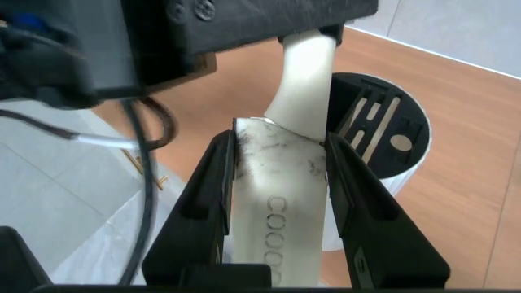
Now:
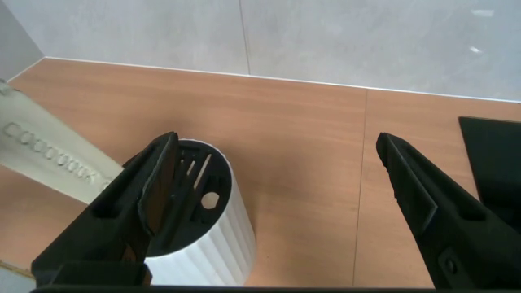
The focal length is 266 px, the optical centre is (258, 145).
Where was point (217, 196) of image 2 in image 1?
[403, 142]
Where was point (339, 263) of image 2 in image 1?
[469, 257]
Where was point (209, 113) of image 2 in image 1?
[337, 67]
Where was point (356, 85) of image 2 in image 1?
[520, 76]
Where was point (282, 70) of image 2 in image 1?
[431, 40]
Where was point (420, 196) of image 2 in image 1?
on the gripper
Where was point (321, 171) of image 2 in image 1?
[459, 158]
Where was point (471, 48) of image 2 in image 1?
out of view
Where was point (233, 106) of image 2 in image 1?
[363, 65]
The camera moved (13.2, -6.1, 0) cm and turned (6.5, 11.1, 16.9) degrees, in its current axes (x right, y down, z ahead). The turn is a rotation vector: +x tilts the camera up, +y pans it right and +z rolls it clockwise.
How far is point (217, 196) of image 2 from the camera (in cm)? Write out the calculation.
Same point in image 1: (403, 142)
Lens distortion: small
With the camera's turn undone = (403, 142) rotated by (-6.5, -11.1, -16.9) degrees = (340, 139)
Parallax in x = 340 - 217 = 123 px
Pixels from centre = 340 - 258 = 82 px
Depth = (focal length * move right - pixels from centre * move ahead) / parallax = (266 * 13.2 - 82 * 0) / 123 = (3511.2 - 0) / 123 = 3511.2 / 123 = 28.5 cm
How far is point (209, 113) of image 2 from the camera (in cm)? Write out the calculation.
Same point in image 1: (337, 67)
Lens distortion: small
With the camera's turn undone = (337, 67) rotated by (-6.5, -11.1, -16.9) degrees = (263, 89)
Parallax in x = 263 - 209 = 54 px
Pixels from centre = 263 - 258 = 5 px
Depth = (focal length * move right - pixels from centre * move ahead) / parallax = (266 * 13.2 - 5 * 0) / 54 = (3511.2 - 0) / 54 = 3511.2 / 54 = 65.0 cm
